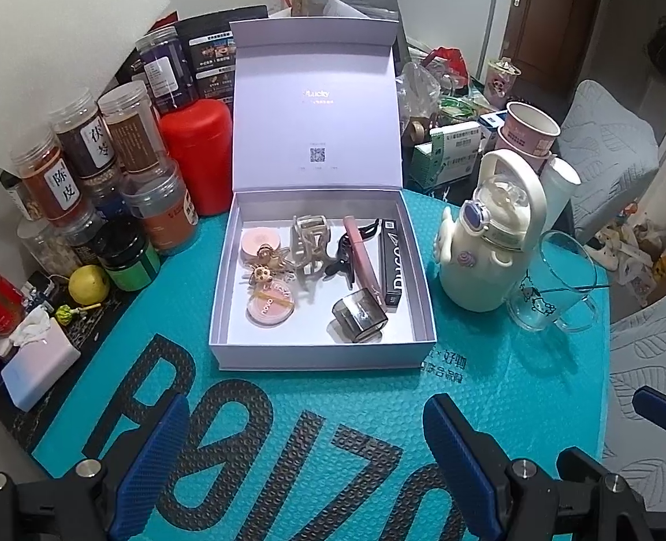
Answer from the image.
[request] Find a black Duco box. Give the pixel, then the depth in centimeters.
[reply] 391,264, 42cm
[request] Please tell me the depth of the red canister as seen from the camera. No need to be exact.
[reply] It's about 42cm away.
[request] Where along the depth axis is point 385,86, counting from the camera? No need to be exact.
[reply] Point 385,86 sits about 45cm away.
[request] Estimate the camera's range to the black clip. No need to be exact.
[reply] It's 44cm away.
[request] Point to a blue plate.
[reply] I don't see the blue plate anywhere in the frame.
